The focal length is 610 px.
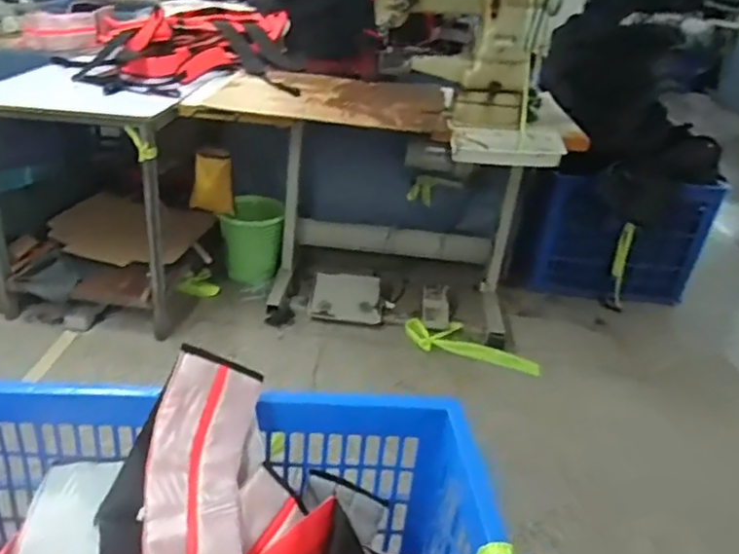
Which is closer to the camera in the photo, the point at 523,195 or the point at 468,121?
the point at 468,121

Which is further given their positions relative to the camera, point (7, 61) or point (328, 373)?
point (7, 61)

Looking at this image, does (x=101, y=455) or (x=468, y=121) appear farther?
(x=468, y=121)

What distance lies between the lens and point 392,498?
987 mm

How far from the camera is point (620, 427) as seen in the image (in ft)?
6.015

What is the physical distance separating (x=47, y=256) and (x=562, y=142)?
5.061ft

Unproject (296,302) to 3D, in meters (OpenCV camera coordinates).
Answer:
(-0.254, 0.086, 2.053)

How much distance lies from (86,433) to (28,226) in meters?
1.265

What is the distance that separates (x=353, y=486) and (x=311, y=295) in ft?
3.779

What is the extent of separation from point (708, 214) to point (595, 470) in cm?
100.9

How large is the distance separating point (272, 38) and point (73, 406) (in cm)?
171.6

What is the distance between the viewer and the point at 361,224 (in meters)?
2.107

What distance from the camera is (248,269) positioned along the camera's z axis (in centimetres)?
212.0

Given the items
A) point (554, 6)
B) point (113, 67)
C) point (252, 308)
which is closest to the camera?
point (554, 6)

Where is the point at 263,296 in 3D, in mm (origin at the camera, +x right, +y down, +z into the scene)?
(-360, 65, 2006)

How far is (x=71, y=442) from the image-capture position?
88.0 centimetres

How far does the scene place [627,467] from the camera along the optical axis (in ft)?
5.860

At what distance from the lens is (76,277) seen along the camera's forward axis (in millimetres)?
1813

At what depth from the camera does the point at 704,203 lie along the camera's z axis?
212.8 centimetres

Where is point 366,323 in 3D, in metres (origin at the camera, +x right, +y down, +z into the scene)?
(-0.016, 0.150, 1.974)

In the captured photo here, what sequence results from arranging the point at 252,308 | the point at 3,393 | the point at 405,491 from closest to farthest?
the point at 3,393, the point at 405,491, the point at 252,308

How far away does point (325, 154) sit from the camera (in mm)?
2030

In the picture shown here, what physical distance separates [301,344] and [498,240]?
0.743m
